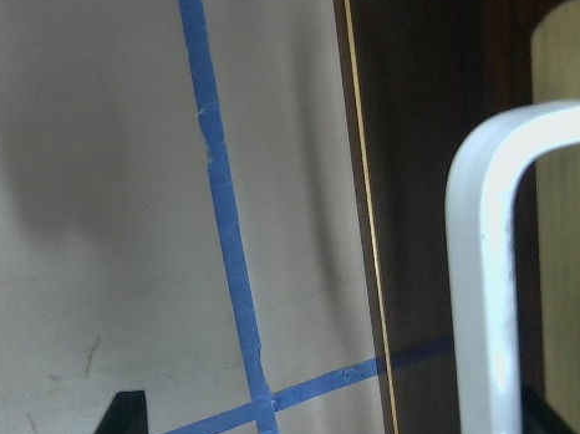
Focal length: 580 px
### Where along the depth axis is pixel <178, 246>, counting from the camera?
roughly 25.5 cm

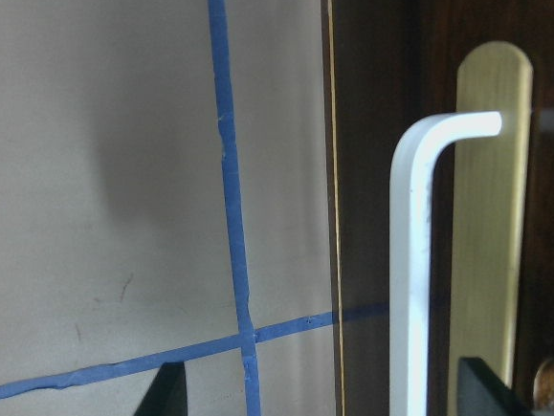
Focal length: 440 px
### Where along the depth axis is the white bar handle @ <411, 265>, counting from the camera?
roughly 14.4 cm

